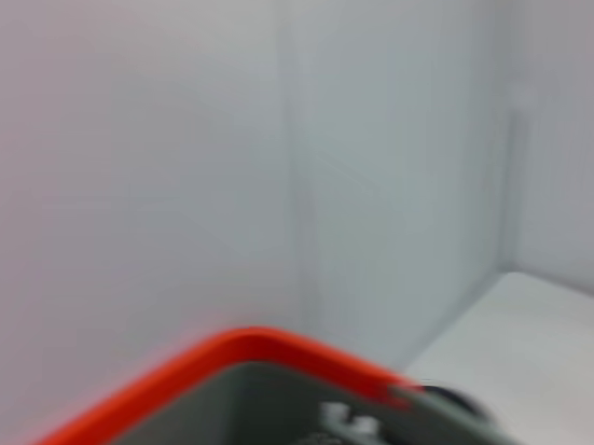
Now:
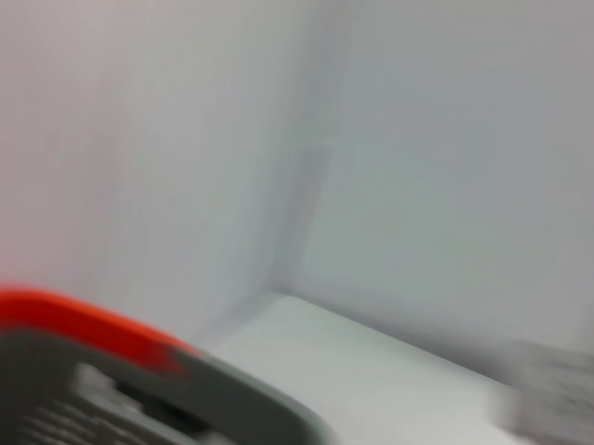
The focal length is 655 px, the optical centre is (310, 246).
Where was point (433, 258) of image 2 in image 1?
out of view
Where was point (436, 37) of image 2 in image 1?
out of view
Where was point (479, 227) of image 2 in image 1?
out of view
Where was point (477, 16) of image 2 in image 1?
out of view
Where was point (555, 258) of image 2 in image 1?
out of view
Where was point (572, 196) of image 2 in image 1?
out of view
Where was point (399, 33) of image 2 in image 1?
out of view
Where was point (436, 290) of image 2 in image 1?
out of view
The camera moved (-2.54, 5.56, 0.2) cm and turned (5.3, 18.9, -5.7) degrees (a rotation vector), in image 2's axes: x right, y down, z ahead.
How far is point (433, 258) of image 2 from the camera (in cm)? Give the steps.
Match in image 1: out of view, so can't triangulate
Estimated depth ≈ 80.9 cm
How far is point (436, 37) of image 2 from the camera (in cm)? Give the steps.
Match in image 1: out of view, so can't triangulate
Estimated depth ≈ 72.5 cm
